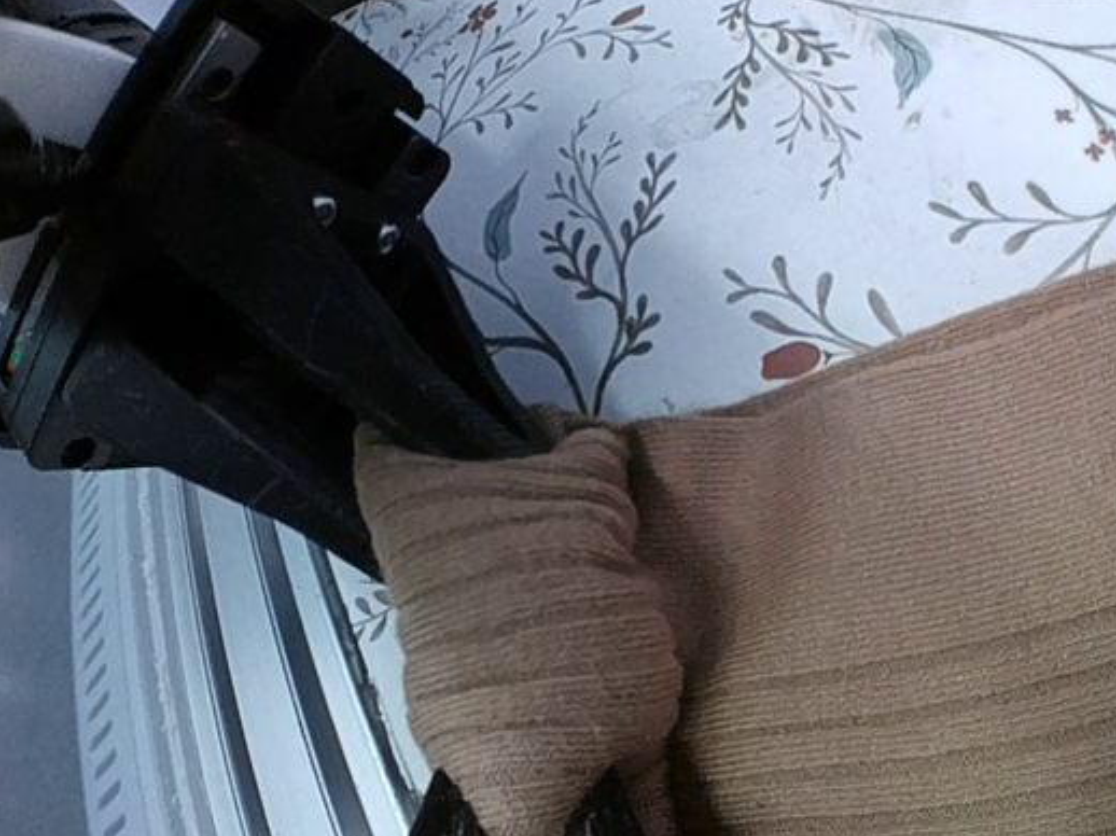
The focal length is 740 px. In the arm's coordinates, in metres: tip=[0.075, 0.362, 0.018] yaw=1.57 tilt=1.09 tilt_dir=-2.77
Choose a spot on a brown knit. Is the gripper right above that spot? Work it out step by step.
Brown knit: pixel (914, 567)
Where the gripper would land: (528, 793)
Offset right in the image ≈ 0.055 m
Offset up in the image ≈ 0.023 m
Image right, in the arm's axes = (cos(yaw), sin(yaw)) = (cos(1.57), sin(1.57)) = (0.001, 1.000)
Image up, in the arm's axes = (-sin(yaw), cos(yaw)) = (-1.000, 0.001)
Move = offset right * image right + offset up * image up = 0.055 * (0.001, 1.000) + 0.023 * (-1.000, 0.001) = (-0.023, 0.055) m
Target = tip + move = (0.075, 0.362) + (-0.023, 0.055) = (0.052, 0.417) m
Length of the move = sqrt((-0.023)^2 + 0.055^2) = 0.060 m
Lined up (within 0.02 m)? 0.060 >= 0.02, so no
